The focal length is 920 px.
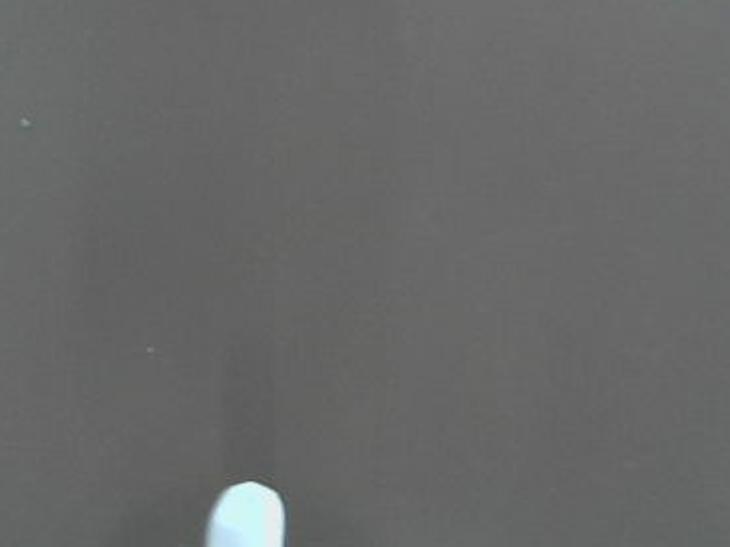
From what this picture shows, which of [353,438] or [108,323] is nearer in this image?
[353,438]

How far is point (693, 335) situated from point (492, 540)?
0.264 ft

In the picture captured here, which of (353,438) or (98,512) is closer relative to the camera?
(353,438)

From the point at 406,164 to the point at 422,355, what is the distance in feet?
0.192

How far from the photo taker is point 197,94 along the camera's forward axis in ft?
0.996

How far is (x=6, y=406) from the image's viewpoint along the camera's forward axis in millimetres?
311

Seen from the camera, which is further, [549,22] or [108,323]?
[108,323]

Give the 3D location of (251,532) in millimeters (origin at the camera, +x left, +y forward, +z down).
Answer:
(33, 275, 76)

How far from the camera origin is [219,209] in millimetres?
297

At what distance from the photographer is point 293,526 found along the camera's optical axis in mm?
280

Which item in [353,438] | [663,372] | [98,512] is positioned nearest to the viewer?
[663,372]

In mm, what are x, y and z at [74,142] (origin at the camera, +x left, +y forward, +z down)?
(100, 315, -45)

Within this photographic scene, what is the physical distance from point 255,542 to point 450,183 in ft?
0.395

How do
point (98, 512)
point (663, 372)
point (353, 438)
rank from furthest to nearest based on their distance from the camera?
point (98, 512), point (353, 438), point (663, 372)

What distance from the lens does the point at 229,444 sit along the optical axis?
288mm

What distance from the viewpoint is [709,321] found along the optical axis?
25.3 cm

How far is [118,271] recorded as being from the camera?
30.5 centimetres

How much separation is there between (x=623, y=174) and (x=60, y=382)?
19.1cm

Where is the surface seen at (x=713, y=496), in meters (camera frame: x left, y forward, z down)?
(-0.093, 0.249, 0.060)

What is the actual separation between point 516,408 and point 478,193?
0.064 meters

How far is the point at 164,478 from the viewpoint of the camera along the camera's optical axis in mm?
293

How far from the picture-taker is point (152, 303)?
300 mm
